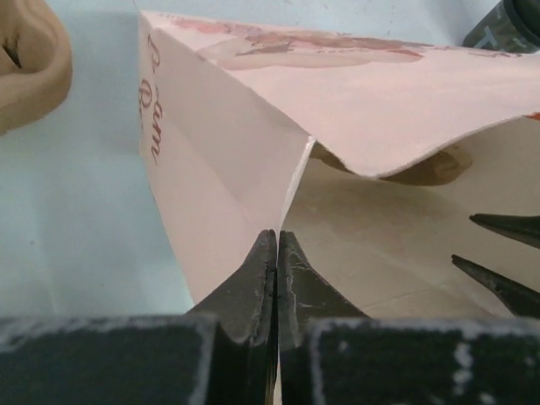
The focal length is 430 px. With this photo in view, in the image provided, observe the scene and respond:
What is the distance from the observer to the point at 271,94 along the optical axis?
0.146m

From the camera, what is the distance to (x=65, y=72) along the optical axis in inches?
11.00

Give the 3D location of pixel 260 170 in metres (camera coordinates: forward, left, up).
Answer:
(0.147, 0.003, 0.011)

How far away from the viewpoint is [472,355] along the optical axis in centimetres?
3.1

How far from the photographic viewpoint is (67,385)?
0.102 feet

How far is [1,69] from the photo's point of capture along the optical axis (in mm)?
298

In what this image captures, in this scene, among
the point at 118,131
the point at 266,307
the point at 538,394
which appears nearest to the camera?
the point at 538,394

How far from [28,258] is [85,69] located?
16.1 cm

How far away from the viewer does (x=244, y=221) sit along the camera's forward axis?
0.516 feet

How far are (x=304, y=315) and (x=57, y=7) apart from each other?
39.0 cm

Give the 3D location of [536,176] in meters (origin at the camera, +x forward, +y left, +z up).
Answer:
(0.242, -0.156, 0.015)

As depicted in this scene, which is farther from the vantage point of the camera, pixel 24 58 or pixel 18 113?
pixel 24 58

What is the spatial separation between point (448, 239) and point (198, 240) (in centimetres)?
16.4

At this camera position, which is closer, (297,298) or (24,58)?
(297,298)

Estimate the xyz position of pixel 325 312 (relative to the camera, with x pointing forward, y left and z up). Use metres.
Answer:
(0.080, -0.010, -0.020)

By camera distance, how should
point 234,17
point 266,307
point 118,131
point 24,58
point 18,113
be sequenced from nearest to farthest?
point 266,307, point 18,113, point 24,58, point 118,131, point 234,17

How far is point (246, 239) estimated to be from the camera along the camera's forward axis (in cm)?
15.6

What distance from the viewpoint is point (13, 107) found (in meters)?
0.260

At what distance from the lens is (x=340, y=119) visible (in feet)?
0.427

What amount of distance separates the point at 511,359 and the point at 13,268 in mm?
328

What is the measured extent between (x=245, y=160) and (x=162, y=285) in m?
0.204

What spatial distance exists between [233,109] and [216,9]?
31.4cm

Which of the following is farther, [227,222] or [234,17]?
[234,17]
